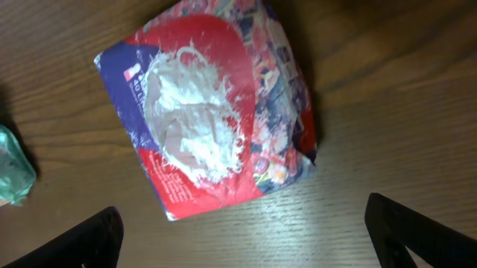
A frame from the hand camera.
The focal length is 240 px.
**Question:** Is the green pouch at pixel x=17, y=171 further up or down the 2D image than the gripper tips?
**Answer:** Up

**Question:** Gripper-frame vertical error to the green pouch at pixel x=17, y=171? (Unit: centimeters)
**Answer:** Down by 8.0 centimeters

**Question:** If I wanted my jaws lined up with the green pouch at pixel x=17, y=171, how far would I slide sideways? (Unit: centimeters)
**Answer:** Left by 24.7 centimeters

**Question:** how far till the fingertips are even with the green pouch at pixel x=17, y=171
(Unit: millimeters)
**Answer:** 153 millimeters

